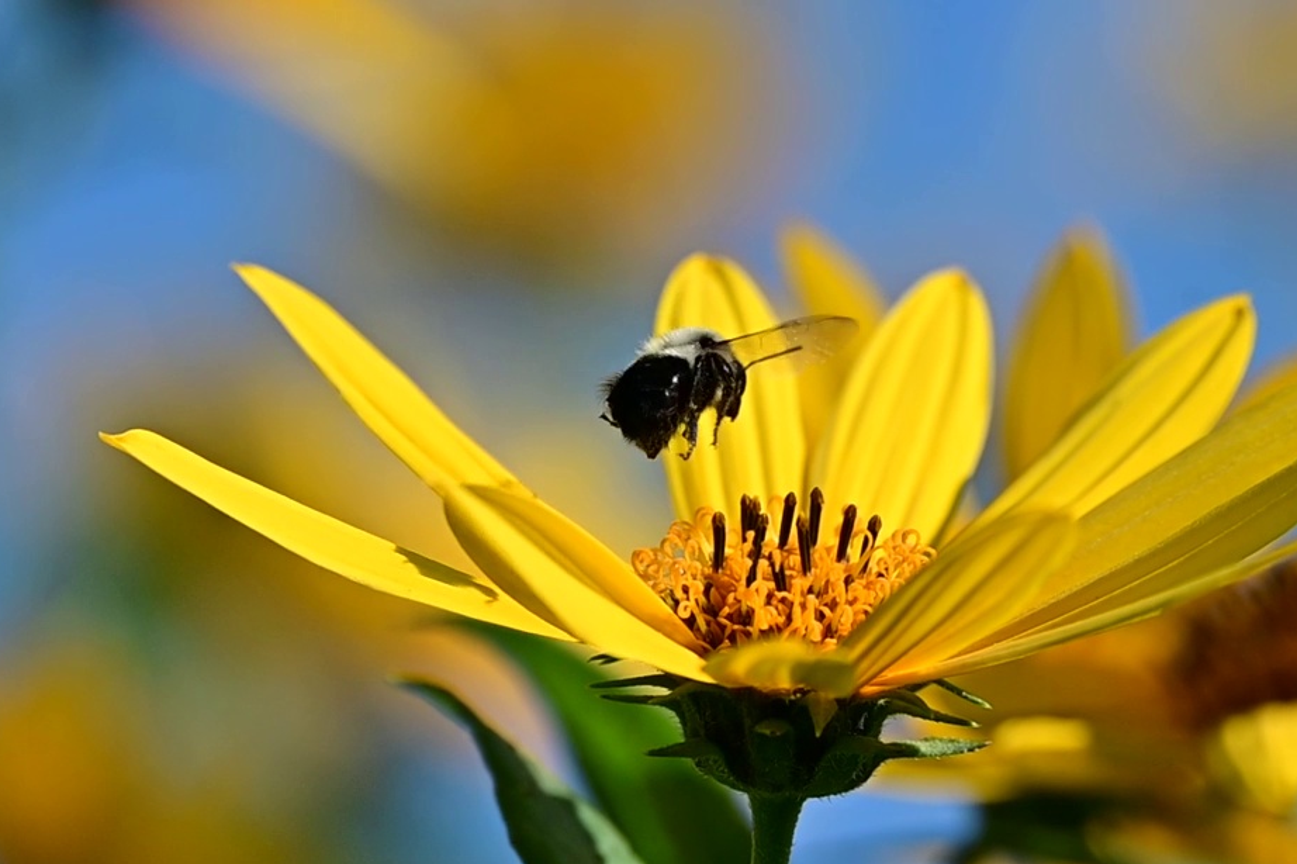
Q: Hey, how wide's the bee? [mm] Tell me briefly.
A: 7 millimetres or so.
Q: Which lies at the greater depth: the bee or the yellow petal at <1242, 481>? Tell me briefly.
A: My answer is the bee.
